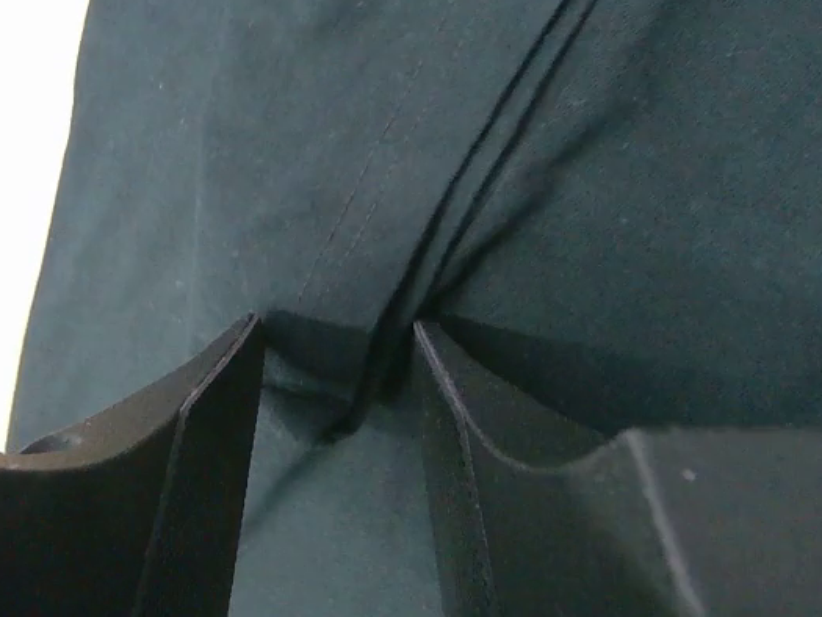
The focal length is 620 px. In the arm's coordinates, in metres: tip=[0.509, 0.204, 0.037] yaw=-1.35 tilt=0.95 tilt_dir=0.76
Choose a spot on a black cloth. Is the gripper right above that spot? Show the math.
Black cloth: at (522, 99)
Going straight down, the gripper lands at: (335, 325)
Offset right in the picture ≈ 0.045 m
Offset up in the picture ≈ 0.049 m
Picture right, in the arm's axes = (cos(yaw), sin(yaw)) = (cos(-1.35), sin(-1.35)) = (0.219, -0.976)
Picture up, in the arm's axes = (-sin(yaw), cos(yaw)) = (0.976, 0.219)
Move = offset right × picture right + offset up × picture up = 0.045 × (0.219, -0.976) + 0.049 × (0.976, 0.219) = (0.058, -0.033) m
New position = tip + move = (0.509, 0.204) + (0.058, -0.033) = (0.567, 0.171) m
Distance to move = √(0.058² + (-0.033)²) = 0.067 m
Lined up (within 0.02 m)? 0.067 ≥ 0.02, so no
